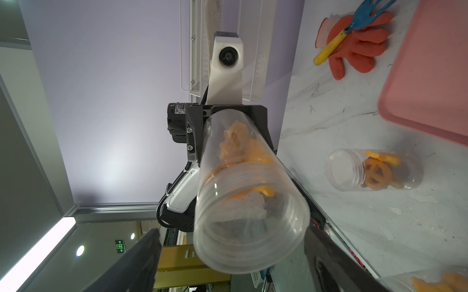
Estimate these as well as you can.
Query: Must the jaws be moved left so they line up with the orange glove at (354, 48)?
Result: no
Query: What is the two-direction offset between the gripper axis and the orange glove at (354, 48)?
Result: 0.267 metres to the right / 0.100 metres up
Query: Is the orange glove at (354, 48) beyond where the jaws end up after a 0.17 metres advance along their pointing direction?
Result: yes
